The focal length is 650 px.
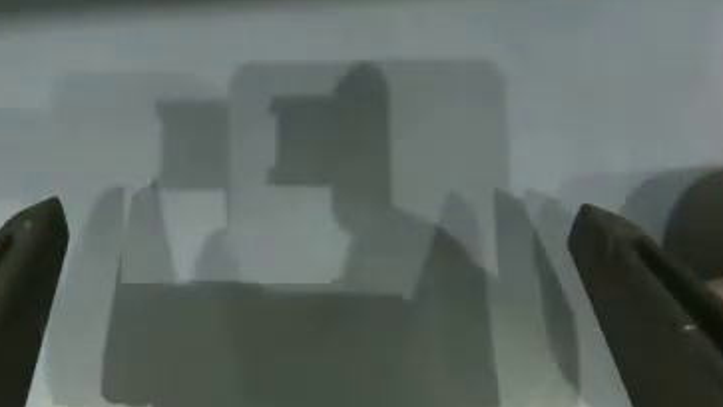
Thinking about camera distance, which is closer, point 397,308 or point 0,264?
point 0,264

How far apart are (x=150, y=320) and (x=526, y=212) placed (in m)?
0.10

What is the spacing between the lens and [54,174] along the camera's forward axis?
16.5cm

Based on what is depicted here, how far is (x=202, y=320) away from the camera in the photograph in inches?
6.21

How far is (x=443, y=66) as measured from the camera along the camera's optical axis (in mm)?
184

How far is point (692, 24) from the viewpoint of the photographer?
0.19 meters

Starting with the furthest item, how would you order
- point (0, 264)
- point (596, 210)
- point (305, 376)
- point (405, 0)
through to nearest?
1. point (405, 0)
2. point (305, 376)
3. point (596, 210)
4. point (0, 264)

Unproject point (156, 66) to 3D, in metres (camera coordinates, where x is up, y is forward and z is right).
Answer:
(0.038, 0.177, -0.057)

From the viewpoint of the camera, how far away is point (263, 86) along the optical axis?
0.18m

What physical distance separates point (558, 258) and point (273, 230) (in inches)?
2.85

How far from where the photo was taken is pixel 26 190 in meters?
0.16

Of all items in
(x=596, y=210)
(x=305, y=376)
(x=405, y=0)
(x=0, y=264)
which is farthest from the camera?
(x=405, y=0)

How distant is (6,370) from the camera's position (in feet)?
0.29

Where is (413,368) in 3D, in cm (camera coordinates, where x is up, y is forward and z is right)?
(-4.1, 15.9, 1.2)

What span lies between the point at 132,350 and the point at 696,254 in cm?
14.4

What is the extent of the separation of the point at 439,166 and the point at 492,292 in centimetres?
3.5

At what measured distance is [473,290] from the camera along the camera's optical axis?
0.545ft

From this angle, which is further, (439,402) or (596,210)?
(439,402)

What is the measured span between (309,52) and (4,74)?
86mm

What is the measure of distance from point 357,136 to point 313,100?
1.6 cm

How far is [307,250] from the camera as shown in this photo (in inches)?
6.52

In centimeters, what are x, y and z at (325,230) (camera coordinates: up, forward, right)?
(-0.7, 16.7, -1.0)
